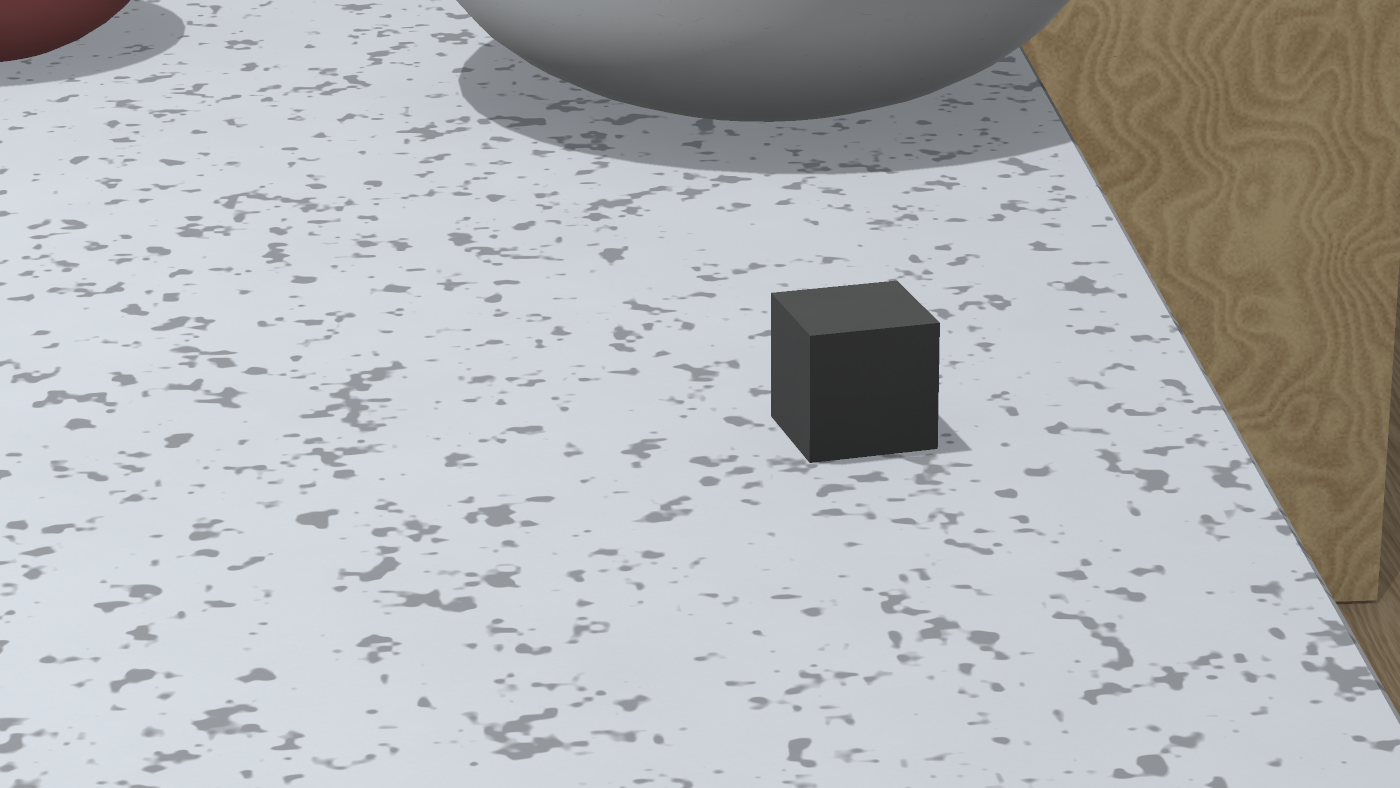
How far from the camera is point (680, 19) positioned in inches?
35.76

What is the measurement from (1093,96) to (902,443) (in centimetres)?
190.6

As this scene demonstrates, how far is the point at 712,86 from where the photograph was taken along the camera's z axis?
0.93 m

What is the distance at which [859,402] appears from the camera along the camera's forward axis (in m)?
0.74

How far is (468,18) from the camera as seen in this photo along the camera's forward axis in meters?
1.07

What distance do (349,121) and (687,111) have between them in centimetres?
9.3

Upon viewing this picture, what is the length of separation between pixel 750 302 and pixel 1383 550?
2121 mm

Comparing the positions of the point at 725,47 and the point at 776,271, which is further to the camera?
the point at 725,47

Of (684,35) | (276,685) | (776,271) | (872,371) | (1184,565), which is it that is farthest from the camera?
(684,35)

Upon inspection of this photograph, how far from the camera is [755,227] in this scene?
88.3 cm

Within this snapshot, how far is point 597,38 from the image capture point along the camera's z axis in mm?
923

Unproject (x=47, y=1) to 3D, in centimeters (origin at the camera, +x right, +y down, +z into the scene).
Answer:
(-18.2, -10.9, 100.2)

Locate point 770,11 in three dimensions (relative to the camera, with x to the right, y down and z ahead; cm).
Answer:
(1.8, -9.6, 90.4)

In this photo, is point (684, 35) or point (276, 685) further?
point (684, 35)

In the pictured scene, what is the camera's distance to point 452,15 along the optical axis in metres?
1.08

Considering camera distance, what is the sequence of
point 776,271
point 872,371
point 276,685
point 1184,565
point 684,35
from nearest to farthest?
point 276,685, point 1184,565, point 872,371, point 776,271, point 684,35

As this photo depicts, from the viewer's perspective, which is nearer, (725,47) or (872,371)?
(872,371)

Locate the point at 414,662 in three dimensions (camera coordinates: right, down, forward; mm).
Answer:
(-52, 48, 648)

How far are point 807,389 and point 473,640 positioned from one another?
109 millimetres

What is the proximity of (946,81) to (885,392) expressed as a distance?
0.23 m

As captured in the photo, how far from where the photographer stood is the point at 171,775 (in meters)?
0.61

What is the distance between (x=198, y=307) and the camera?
83.0 centimetres

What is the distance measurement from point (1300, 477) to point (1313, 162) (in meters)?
0.25
